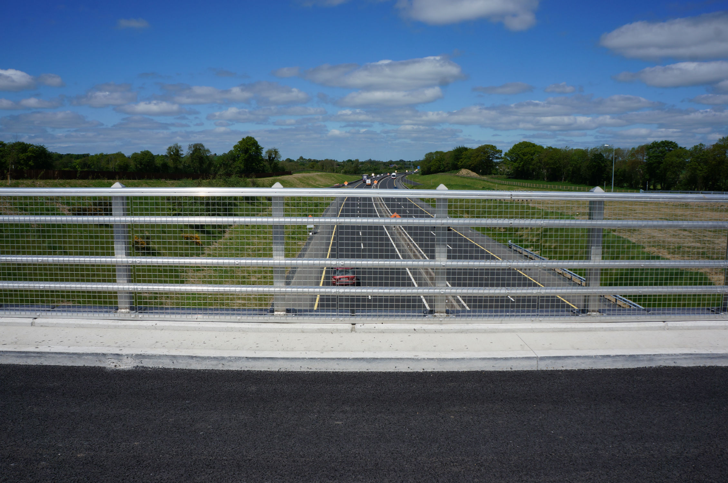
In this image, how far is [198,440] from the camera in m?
3.37

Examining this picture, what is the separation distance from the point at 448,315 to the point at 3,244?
5.45 metres

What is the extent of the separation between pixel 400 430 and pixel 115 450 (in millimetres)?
1937

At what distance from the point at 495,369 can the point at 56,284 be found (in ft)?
16.3

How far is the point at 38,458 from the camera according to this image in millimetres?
3125

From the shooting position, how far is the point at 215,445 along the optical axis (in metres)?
3.30

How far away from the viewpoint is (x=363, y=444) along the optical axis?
3.33 m

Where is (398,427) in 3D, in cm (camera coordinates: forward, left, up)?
(356, -25, -136)

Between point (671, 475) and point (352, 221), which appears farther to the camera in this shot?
point (352, 221)

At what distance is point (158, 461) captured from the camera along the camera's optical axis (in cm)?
311

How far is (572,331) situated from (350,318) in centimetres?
255

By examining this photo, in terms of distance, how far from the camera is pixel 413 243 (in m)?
5.58

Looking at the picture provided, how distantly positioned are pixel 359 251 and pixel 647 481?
3.50m

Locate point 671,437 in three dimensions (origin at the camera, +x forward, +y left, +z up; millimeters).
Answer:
(3428, -2171, -1384)

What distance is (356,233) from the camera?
18.2 feet

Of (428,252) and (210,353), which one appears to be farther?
(428,252)

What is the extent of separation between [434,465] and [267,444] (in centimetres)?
113

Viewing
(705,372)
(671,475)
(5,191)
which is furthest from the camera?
(5,191)

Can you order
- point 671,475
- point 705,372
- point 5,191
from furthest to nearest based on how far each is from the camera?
1. point 5,191
2. point 705,372
3. point 671,475

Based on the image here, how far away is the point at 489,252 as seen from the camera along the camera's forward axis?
18.0ft

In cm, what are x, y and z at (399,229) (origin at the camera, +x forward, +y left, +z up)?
(577, -42, 14)

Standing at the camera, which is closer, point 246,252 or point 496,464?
point 496,464

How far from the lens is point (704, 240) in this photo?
20.5 ft
